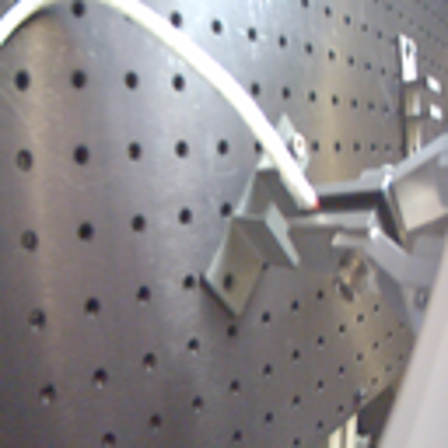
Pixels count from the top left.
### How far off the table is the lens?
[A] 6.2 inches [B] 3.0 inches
A

